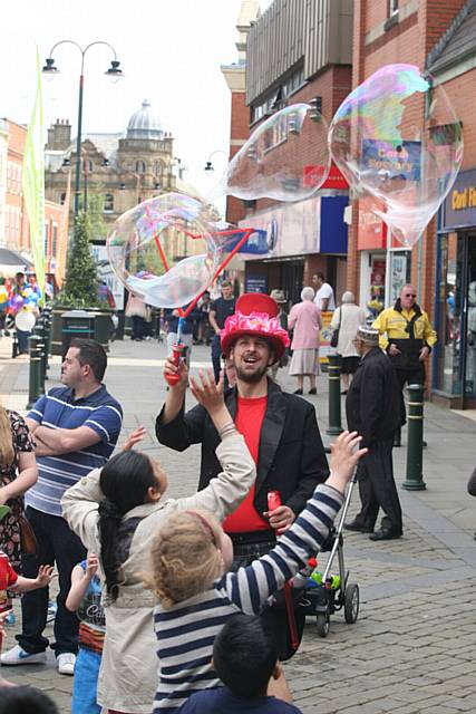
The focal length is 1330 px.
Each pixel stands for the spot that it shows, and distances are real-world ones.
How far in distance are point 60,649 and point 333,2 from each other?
28.8 m

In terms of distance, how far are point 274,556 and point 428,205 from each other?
1026cm

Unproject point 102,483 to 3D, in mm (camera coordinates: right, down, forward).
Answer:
(-502, 467, 4891)

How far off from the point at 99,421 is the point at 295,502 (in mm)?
1973

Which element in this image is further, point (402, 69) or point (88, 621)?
point (402, 69)

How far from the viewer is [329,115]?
3419 centimetres

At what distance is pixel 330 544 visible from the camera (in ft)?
25.4

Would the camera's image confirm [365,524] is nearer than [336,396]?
Yes

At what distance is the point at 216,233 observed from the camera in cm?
1165

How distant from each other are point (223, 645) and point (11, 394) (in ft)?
61.1

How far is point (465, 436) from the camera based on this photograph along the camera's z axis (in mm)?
17219

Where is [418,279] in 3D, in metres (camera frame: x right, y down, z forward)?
(3.14, -1.35, 23.08)

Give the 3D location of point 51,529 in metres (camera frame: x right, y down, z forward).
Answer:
(-0.99, 0.92, 7.08)

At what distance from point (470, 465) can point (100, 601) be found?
9.81m

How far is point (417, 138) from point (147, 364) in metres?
17.4

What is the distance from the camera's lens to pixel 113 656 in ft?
15.6

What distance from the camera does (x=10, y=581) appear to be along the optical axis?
17.9 feet

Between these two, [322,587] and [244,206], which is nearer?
[322,587]

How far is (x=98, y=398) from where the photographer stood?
23.2 ft

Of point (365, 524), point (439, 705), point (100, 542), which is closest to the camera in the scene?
point (100, 542)

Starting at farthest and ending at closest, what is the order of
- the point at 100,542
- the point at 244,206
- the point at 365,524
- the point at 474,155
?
the point at 244,206 > the point at 474,155 > the point at 365,524 > the point at 100,542

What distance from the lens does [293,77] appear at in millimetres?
41531

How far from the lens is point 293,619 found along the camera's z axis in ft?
16.3
